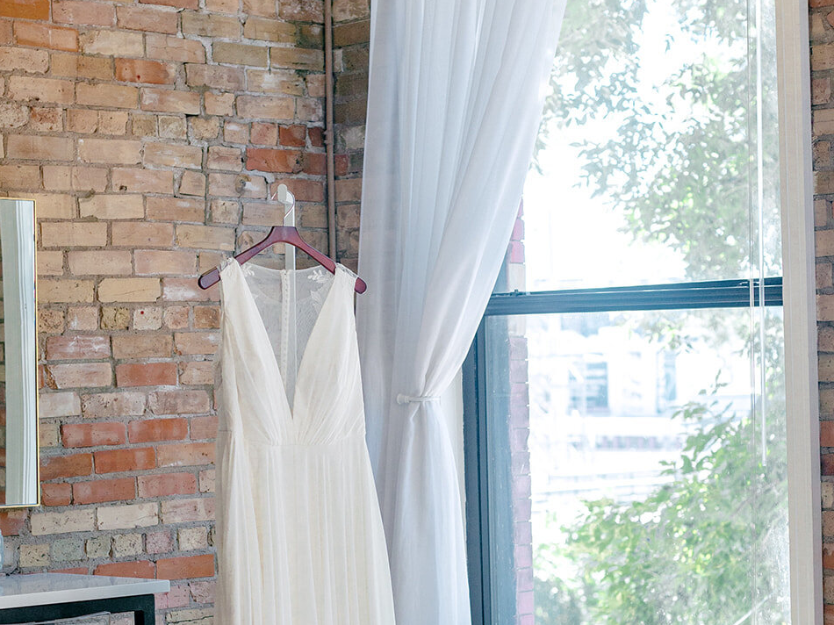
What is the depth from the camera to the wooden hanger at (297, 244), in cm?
352.5
